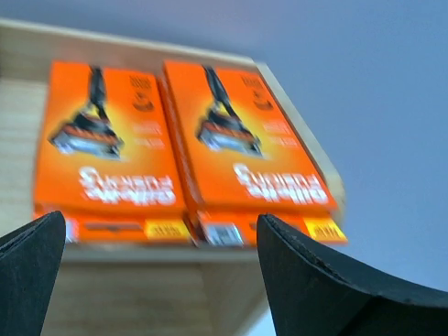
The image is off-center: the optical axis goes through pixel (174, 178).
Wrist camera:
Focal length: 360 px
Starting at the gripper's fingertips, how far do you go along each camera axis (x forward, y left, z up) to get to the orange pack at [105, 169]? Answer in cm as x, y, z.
9.8, 4.2, 2.3
